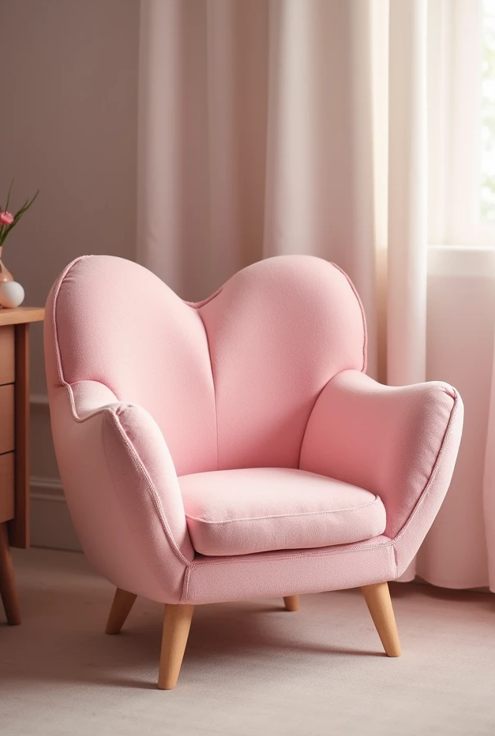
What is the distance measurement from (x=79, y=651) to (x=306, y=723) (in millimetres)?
630

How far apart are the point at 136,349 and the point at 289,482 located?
504 mm

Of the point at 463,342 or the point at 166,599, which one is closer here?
the point at 166,599

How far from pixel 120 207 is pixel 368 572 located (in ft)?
5.08

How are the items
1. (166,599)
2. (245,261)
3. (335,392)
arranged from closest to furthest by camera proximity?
1. (166,599)
2. (335,392)
3. (245,261)

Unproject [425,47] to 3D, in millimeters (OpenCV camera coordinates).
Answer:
(476, -859, 2558)

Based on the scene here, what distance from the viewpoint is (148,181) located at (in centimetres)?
285

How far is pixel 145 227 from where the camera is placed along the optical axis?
287 cm

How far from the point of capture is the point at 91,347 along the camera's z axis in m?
2.23

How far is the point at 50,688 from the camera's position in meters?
2.05

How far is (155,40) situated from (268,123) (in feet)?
1.42

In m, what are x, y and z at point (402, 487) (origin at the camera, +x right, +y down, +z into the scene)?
(0.34, 0.26, 2.10)

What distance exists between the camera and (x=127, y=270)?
2.39 meters

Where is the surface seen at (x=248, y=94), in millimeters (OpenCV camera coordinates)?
(2, -819, 2854)

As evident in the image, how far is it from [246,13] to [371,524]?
161 centimetres

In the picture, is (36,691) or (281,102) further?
(281,102)

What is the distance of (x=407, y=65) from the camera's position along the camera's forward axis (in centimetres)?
257

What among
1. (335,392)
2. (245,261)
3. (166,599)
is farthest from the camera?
(245,261)

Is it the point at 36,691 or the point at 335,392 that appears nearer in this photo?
the point at 36,691

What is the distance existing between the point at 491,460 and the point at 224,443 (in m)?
0.74

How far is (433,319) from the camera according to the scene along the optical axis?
271cm

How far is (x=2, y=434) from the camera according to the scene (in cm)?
239

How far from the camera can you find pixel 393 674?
7.01 ft
